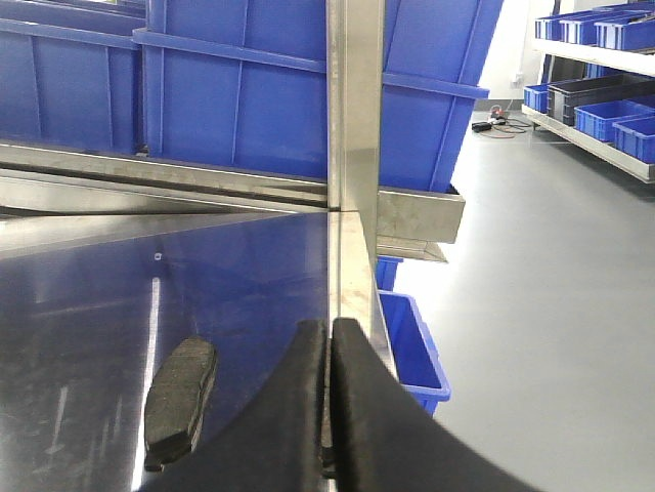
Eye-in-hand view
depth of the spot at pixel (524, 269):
2.14 metres.
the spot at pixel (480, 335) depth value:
1.73 metres.
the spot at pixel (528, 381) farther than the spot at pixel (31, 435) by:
1.21 metres.
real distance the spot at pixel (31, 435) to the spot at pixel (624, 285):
2.17 metres.
